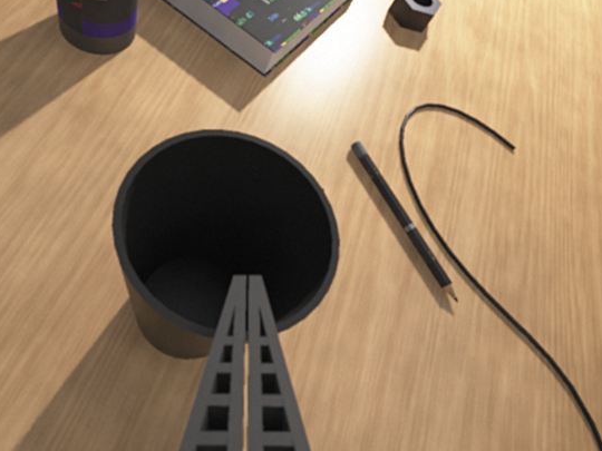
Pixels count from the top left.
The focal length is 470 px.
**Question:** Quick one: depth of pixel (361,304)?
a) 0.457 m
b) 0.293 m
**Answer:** b)

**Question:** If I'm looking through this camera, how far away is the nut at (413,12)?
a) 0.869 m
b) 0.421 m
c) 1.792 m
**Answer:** b)

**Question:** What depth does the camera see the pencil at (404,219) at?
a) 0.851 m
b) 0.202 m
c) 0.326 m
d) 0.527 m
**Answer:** c)

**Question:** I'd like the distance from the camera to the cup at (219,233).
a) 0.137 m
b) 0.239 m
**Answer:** b)

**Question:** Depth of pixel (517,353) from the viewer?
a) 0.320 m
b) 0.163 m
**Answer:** a)

